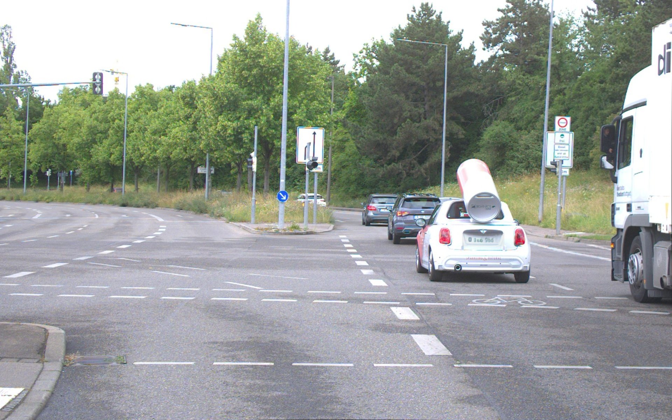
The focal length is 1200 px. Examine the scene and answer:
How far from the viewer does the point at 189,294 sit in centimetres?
1720

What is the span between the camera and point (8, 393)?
859cm

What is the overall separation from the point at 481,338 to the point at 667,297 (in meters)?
4.43

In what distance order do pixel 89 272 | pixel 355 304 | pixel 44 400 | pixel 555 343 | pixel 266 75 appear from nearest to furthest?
pixel 44 400 → pixel 555 343 → pixel 355 304 → pixel 89 272 → pixel 266 75

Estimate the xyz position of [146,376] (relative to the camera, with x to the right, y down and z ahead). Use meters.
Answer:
(-1.51, 1.36, 9.62)

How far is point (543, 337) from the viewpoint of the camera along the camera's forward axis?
41.0 ft

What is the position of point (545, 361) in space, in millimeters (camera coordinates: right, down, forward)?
(1897, 1387, 10760)

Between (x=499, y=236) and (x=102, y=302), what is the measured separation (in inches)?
280

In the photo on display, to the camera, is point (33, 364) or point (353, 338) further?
point (353, 338)

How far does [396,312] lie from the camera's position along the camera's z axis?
49.2ft

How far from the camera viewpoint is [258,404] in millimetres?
8527

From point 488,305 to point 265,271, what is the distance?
7349 mm

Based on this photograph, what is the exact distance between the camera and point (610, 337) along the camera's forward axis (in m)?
12.6

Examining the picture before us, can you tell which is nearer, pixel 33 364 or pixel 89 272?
pixel 33 364

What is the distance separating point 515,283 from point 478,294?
270cm

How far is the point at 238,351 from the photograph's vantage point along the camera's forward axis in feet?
36.6

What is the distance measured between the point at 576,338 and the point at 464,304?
3.73 m

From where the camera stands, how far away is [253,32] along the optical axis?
63.5 meters

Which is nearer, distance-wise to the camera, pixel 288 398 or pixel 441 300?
pixel 288 398

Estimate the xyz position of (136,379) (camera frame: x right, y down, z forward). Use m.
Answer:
(-1.57, 1.38, 9.55)

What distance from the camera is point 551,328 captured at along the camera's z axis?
524 inches

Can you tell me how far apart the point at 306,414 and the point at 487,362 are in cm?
295

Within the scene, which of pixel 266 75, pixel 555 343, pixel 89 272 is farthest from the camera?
pixel 266 75
